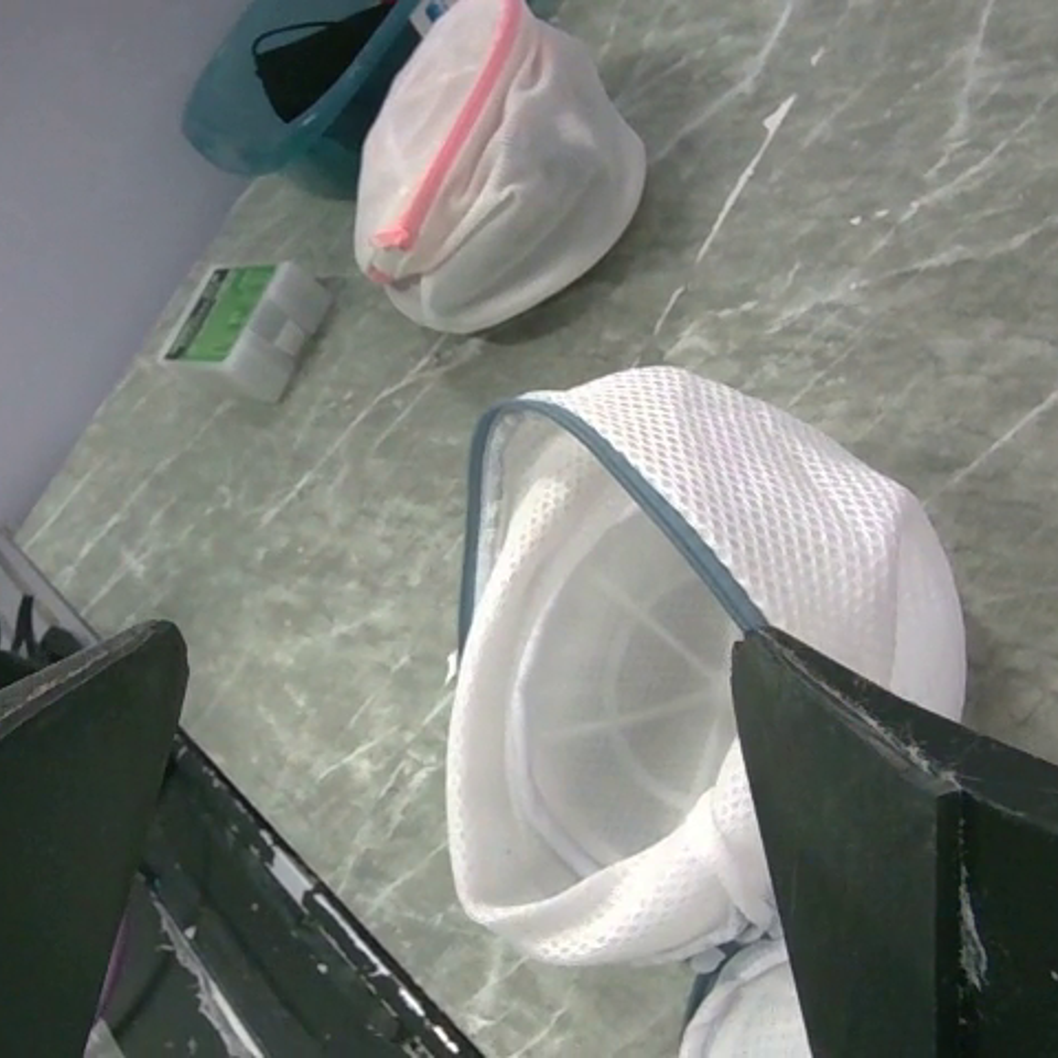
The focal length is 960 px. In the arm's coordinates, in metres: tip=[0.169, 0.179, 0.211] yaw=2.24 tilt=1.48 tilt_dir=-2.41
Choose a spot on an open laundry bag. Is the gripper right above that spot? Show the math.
Open laundry bag: pixel (779, 530)
Going straight down, the gripper lands at: (880, 892)
Offset right in the picture ≈ 0.021 m (measured in the arm's xy plane; from this camera angle, the point appears left of the landing spot)
Offset up in the picture ≈ 0.070 m
Picture right, in the arm's axes = (cos(yaw), sin(yaw)) = (cos(2.24), sin(2.24)) = (-0.620, 0.784)
Picture up, in the arm's axes = (-sin(yaw), cos(yaw)) = (-0.784, -0.620)
Move = offset right · picture right + offset up · picture up = 0.021 · (-0.620, 0.784) + 0.070 · (-0.784, -0.620) = (-0.068, -0.027) m
New position = tip + move = (0.169, 0.179) + (-0.068, -0.027) = (0.101, 0.152) m
Distance to move = √((-0.068)² + (-0.027)²) = 0.073 m
Lined up (within 0.02 m)? 0.073 ≥ 0.02, so no
